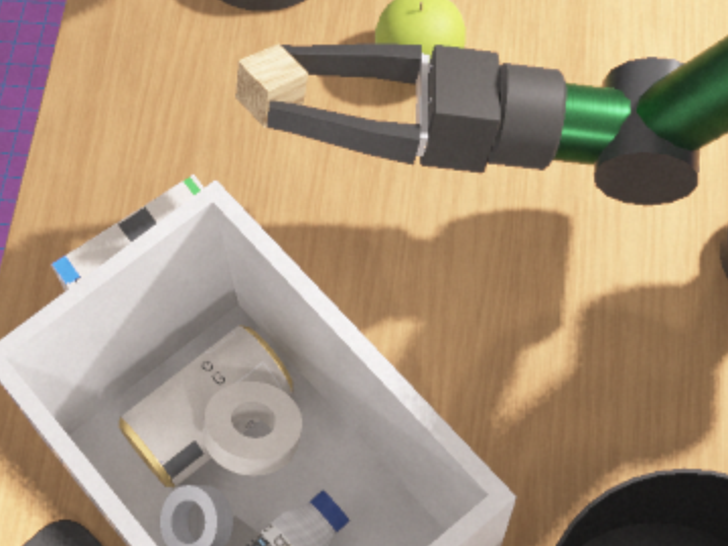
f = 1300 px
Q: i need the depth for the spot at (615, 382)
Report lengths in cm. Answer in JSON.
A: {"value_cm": 101}
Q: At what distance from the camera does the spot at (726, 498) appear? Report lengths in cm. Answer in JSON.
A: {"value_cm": 89}
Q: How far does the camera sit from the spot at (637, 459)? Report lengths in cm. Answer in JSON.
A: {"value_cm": 98}
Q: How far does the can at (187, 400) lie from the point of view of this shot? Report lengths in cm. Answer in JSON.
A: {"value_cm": 94}
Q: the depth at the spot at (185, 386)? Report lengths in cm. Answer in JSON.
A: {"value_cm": 94}
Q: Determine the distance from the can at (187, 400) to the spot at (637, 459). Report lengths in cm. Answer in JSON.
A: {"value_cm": 34}
